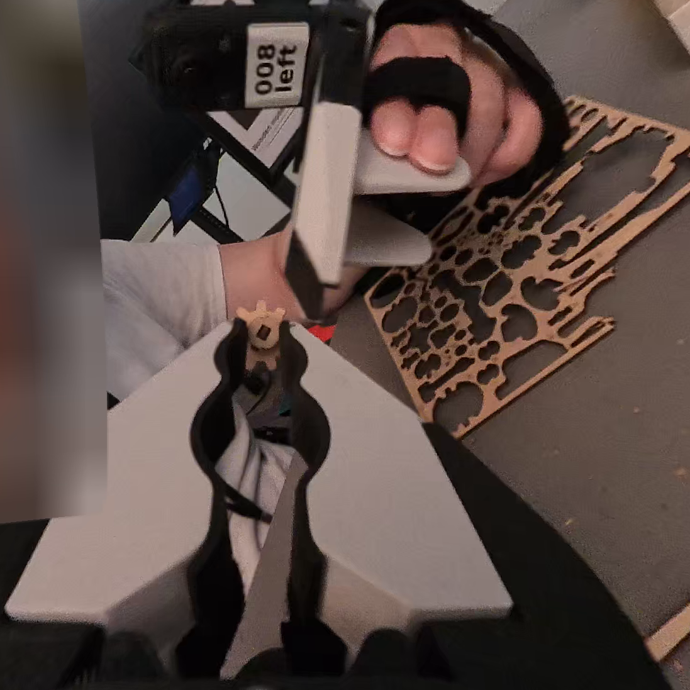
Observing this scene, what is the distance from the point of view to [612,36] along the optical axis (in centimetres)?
41.0

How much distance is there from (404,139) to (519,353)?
134 mm

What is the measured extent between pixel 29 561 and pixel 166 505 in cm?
2.0

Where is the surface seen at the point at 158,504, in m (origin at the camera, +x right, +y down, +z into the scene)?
(-0.029, 0.025, 0.073)

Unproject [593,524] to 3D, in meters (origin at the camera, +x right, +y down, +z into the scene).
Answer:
(0.086, 0.066, 0.198)

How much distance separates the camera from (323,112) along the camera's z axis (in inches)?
6.87

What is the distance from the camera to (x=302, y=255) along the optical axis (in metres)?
0.175

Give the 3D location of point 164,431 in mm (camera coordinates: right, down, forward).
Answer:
(-34, 16, 88)

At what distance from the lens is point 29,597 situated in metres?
0.058

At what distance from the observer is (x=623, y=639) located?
0.066 m

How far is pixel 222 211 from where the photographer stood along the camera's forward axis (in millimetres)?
2358

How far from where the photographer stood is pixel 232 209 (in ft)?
8.066

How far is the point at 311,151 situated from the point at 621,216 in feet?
0.582

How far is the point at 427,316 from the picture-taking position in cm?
34.6

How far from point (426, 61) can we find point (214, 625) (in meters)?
0.336

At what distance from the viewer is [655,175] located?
0.900 feet

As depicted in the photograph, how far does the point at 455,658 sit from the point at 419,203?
0.738ft
